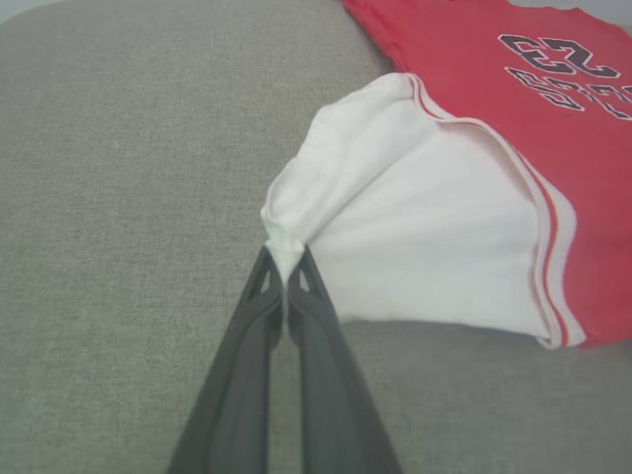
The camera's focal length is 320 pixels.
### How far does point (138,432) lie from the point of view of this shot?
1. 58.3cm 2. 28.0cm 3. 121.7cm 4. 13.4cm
4

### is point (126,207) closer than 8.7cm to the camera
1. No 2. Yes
1

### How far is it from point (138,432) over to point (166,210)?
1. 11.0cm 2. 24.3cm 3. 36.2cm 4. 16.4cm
1

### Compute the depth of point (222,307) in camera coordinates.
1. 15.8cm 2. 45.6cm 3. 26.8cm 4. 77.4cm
1

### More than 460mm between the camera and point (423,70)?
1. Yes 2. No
2

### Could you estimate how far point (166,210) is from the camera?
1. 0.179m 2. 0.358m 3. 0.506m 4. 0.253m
1

